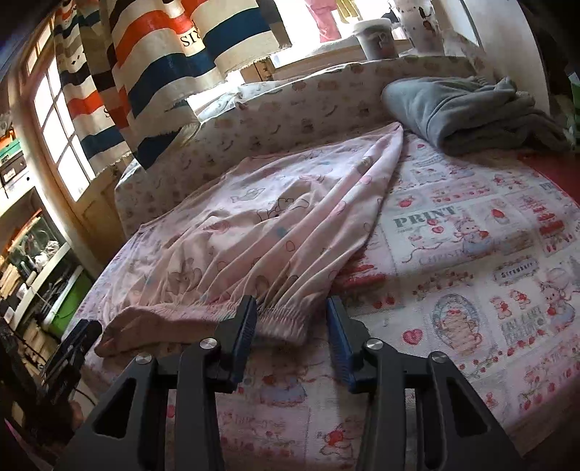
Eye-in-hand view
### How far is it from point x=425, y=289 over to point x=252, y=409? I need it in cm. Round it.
12 cm

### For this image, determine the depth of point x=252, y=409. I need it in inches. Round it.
4 in

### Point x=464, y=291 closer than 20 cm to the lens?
Yep

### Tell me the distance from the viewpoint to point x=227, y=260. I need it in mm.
173 mm

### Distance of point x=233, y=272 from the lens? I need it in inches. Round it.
6 in

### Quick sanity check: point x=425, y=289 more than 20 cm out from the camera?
Nope

